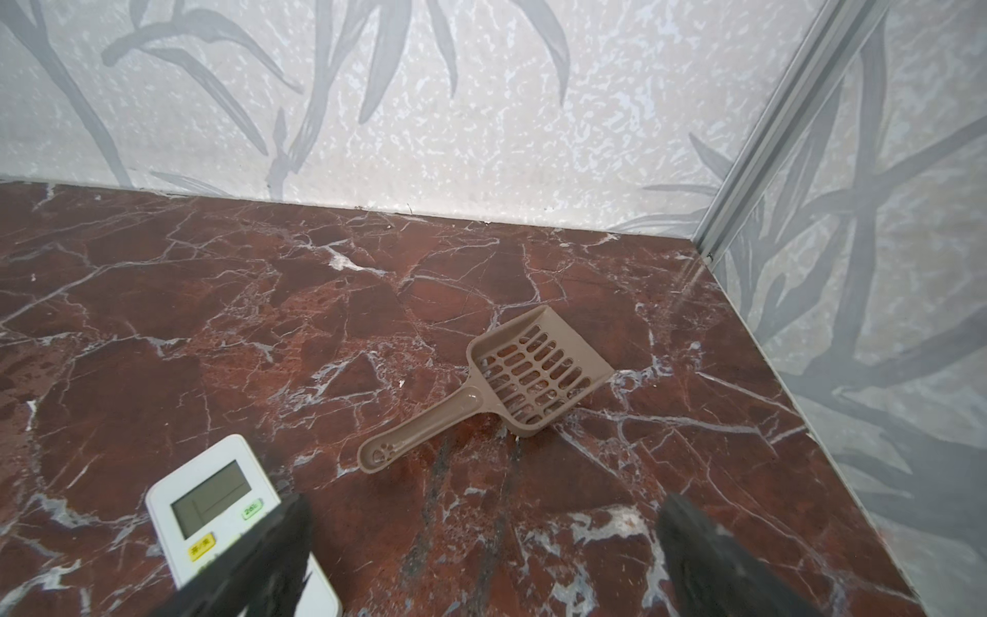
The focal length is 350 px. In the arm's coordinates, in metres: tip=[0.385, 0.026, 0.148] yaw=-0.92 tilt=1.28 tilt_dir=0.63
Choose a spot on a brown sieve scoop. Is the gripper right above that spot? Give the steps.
Brown sieve scoop: pixel (536, 367)
Going straight down, the gripper lands at: (460, 609)
Error right in the image: about 0.061 m
Error up in the image: about 0.155 m
Image right, in the arm's axes = (cos(yaw), sin(yaw)) = (cos(-0.92), sin(-0.92)) = (0.606, -0.796)
Image up, in the arm's axes = (-sin(yaw), cos(yaw)) = (0.796, 0.606)
Move = error right * image right + error up * image up = 0.061 * (0.606, -0.796) + 0.155 * (0.796, 0.606) = (0.160, 0.045) m
New position = tip + move = (0.385, 0.026) + (0.160, 0.045) = (0.545, 0.071) m
Length of the move = sqrt(0.160^2 + 0.045^2) = 0.166 m
Lined up (within 0.02 m)? 0.166 >= 0.02, so no
